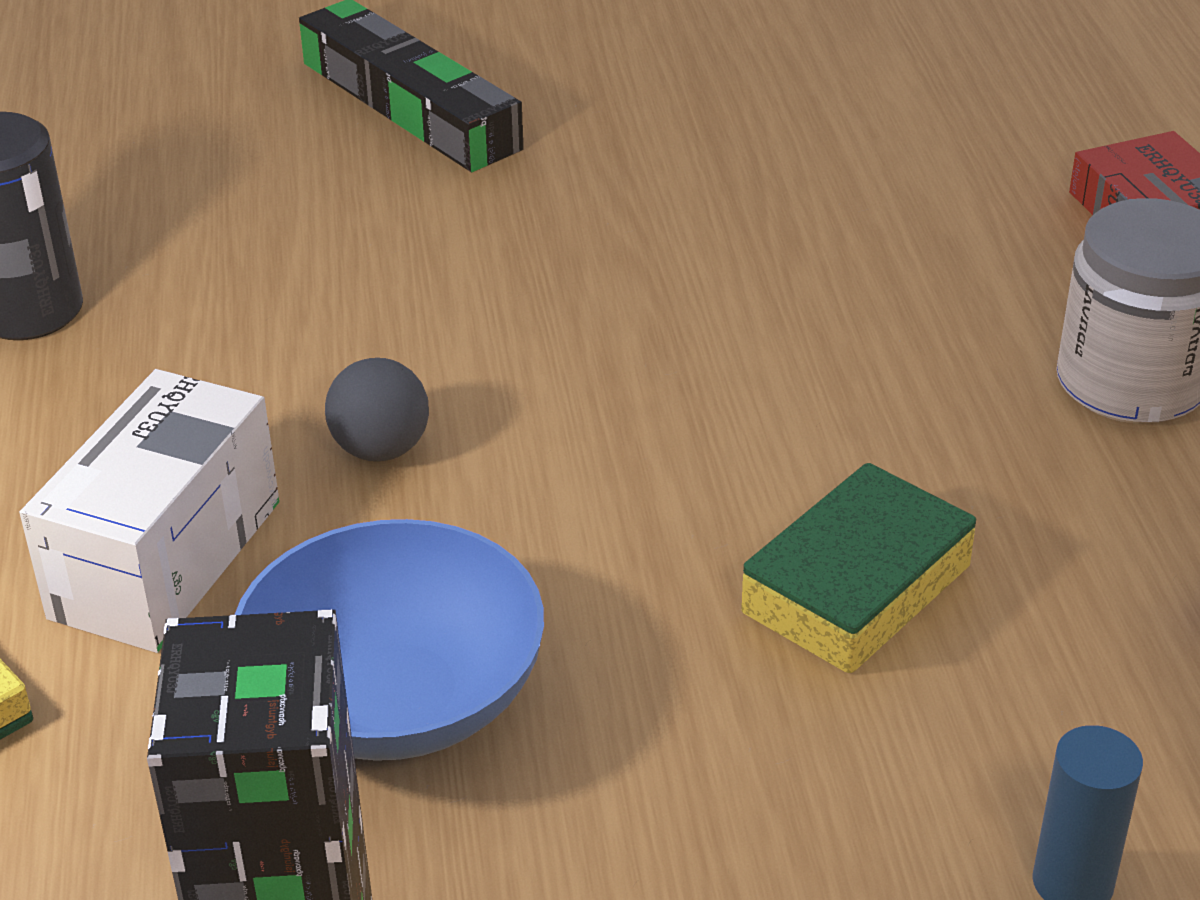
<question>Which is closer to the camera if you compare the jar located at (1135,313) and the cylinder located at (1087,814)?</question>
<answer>cylinder</answer>
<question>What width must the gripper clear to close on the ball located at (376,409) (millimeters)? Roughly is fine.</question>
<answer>55</answer>
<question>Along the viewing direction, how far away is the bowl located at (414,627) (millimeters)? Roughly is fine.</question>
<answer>1026</answer>
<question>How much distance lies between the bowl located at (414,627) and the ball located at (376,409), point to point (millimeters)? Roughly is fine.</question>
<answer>133</answer>
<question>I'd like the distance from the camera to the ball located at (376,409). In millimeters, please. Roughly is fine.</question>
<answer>1096</answer>
